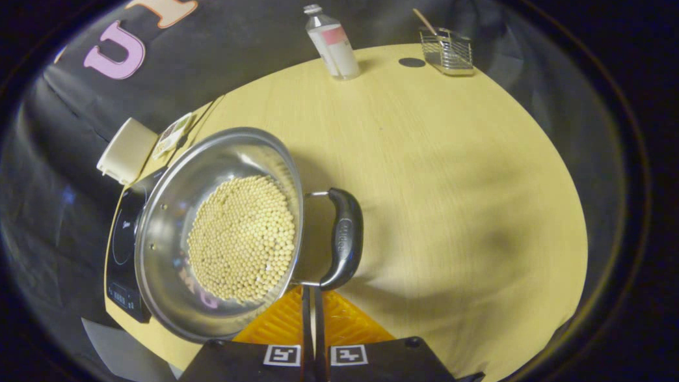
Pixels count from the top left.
Q1. How far do you reckon the spot at [229, 83] is from the spot at [224, 277] in mm?
A1. 570 millimeters

Q2. Need to know the nearer one: the spot at [206, 227] or the spot at [438, 220].
A2. the spot at [438, 220]

Q3. Of the spot at [331, 99] and the spot at [224, 277], is the latter farther from the camera?
A3. no

Q4. Which is at less depth: the spot at [167, 331] or the spot at [229, 83]?
A4. the spot at [167, 331]

Q5. Depth reading at the spot at [374, 136] in mm?
A5. 265 millimeters

Q6. Estimate the real-world distance between the spot at [331, 99] and the spot at [374, 136]. Give it in mm.
A6. 130 millimeters

Q7. Checking: how far is the spot at [167, 331] from the spot at [206, 227] in mm?
A7. 237 millimeters

